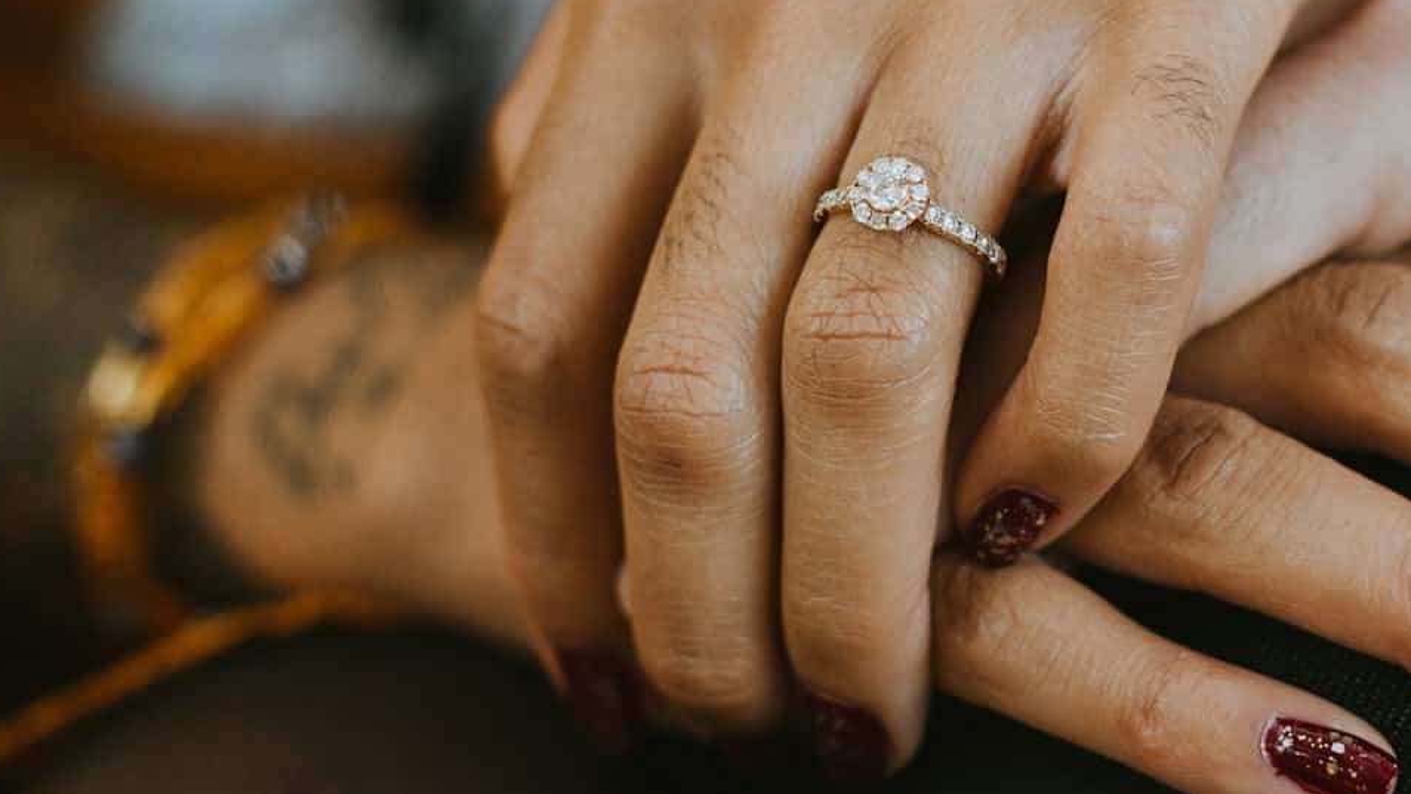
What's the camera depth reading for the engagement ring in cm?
Around 21 cm.
